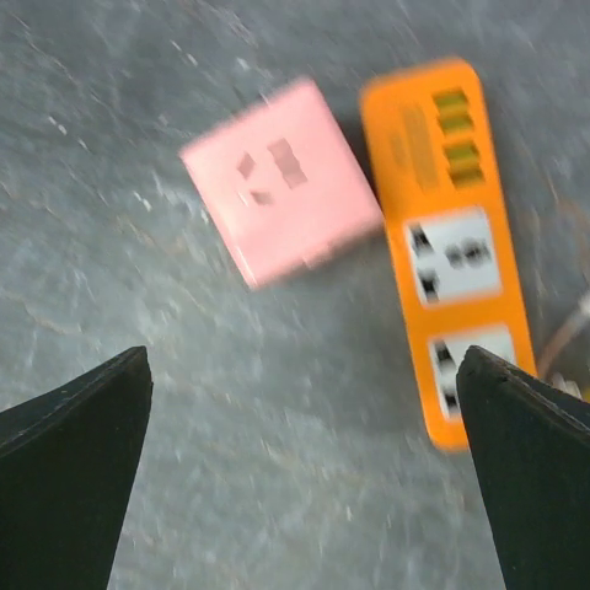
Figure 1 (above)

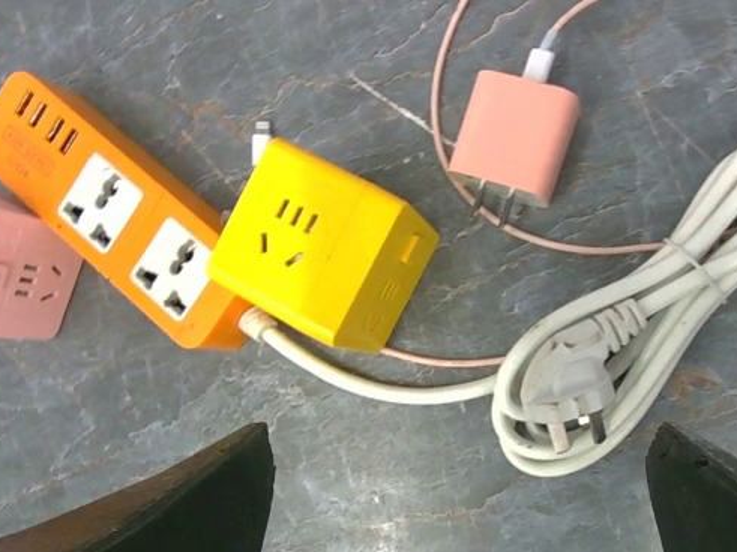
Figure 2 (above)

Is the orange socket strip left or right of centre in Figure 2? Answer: Left
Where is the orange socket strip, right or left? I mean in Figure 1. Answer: Right
